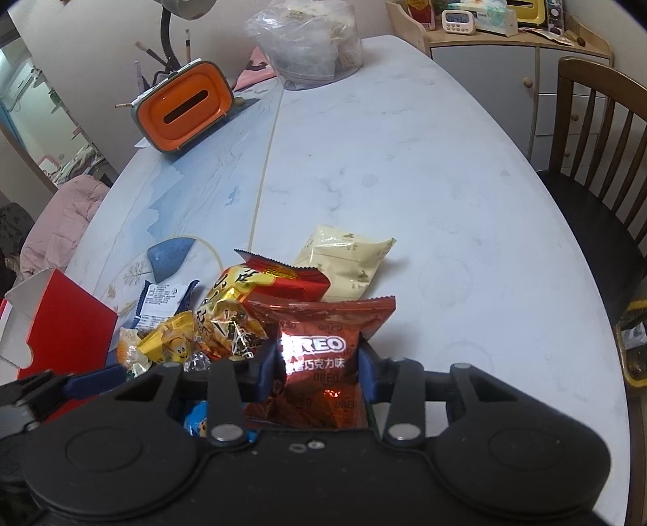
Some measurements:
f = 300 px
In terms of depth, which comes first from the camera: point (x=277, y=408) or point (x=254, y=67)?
point (x=277, y=408)

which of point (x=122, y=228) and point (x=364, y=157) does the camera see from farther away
point (x=122, y=228)

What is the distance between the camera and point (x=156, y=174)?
about 519 mm

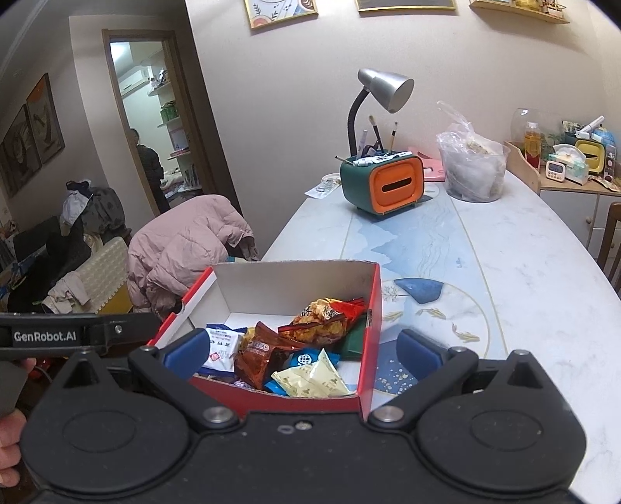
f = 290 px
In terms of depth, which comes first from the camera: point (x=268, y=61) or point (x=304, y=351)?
point (x=304, y=351)

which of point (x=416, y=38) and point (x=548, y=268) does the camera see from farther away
point (x=416, y=38)

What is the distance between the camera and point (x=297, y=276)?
about 440 mm

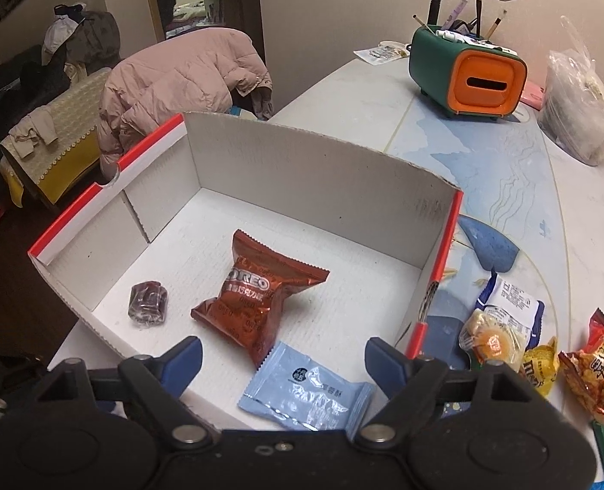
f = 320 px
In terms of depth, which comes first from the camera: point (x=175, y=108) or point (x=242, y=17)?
point (x=175, y=108)

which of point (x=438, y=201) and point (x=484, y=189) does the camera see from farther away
point (x=484, y=189)

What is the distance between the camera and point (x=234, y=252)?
about 253 mm

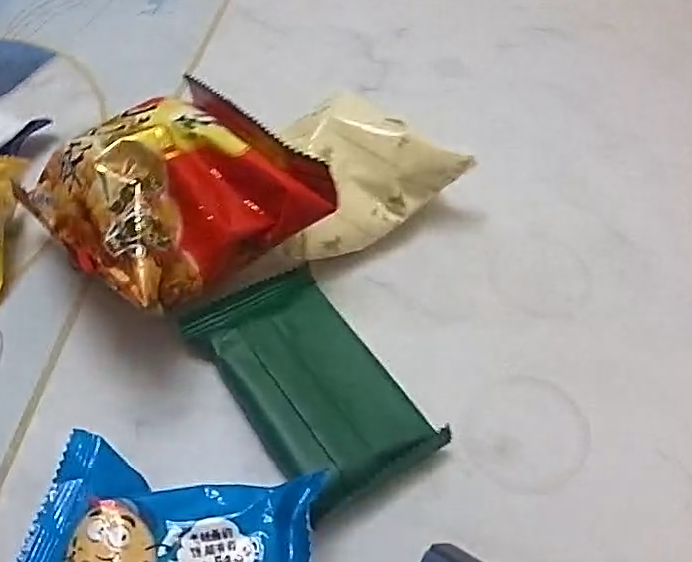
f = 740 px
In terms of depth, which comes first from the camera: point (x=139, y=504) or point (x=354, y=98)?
point (x=139, y=504)

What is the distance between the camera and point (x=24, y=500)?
about 217 mm

